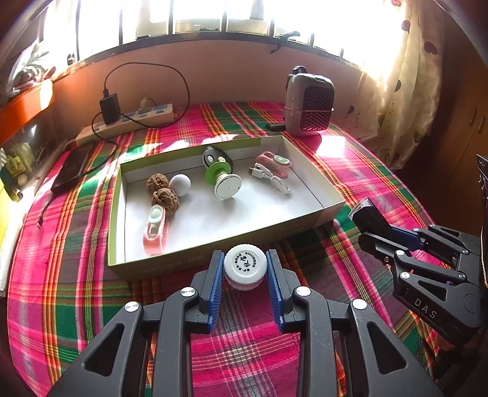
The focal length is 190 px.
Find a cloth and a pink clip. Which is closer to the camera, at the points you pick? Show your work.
Cloth: at (392, 111), depth ~ 48.8 cm
Pink clip: at (275, 163), depth ~ 24.7 cm
Comparison: 24.7 < 48.8
Closer: pink clip
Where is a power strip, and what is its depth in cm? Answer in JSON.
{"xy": [160, 114], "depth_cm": 34.8}
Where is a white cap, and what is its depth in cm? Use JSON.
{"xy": [244, 264], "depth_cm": 11.1}
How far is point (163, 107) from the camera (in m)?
0.38
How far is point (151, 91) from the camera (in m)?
0.40
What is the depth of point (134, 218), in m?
0.19
